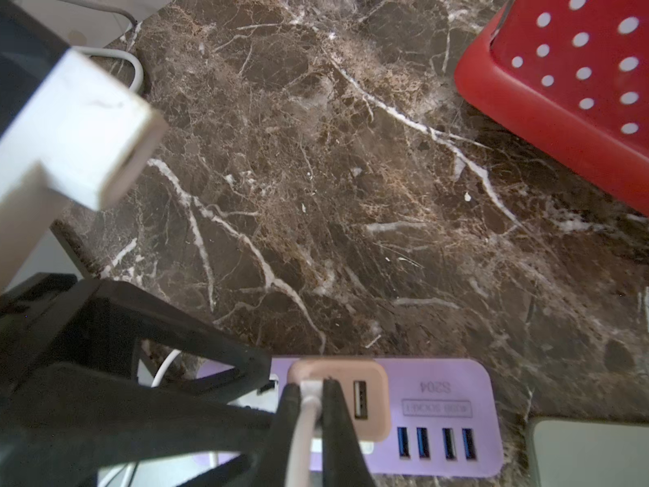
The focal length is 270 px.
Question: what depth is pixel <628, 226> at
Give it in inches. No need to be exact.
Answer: 7 inches

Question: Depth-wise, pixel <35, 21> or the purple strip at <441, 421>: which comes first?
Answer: Pixel <35, 21>

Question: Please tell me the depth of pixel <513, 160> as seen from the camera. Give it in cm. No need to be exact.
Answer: 21 centimeters

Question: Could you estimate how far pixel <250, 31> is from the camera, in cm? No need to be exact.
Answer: 27 centimeters

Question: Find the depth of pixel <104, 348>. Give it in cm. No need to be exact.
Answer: 11 centimeters

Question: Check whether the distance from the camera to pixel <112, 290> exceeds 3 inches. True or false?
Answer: True

